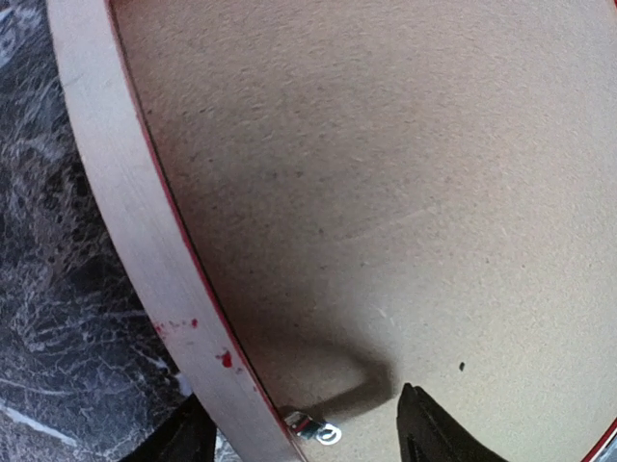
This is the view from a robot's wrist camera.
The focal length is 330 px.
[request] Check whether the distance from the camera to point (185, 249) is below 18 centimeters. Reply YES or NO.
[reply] YES.
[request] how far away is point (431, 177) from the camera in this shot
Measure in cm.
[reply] 10.4 centimeters.
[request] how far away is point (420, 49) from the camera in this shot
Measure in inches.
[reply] 3.8 inches.
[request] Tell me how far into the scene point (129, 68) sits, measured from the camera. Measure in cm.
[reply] 7.7 centimeters.
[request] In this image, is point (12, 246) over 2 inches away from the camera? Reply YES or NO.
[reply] YES.
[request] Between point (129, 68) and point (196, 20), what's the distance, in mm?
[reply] 24 millimeters.
